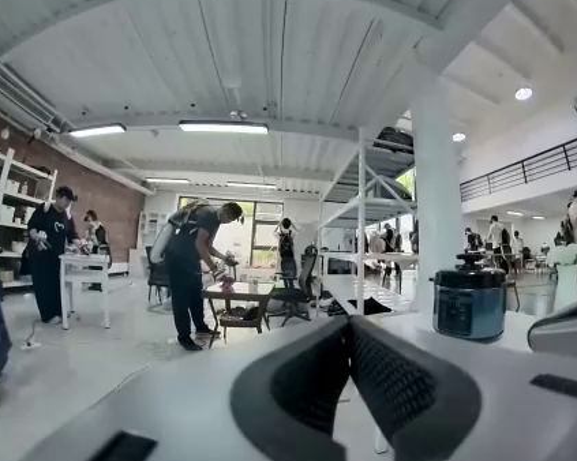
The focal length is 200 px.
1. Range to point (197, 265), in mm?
2142 mm
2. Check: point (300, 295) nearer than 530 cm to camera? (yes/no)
yes
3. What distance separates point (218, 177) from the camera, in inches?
199.2 in
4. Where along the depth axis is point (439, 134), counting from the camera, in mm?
1148 mm
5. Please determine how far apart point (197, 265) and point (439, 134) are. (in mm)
2497 mm
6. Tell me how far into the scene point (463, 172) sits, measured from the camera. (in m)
5.516 m
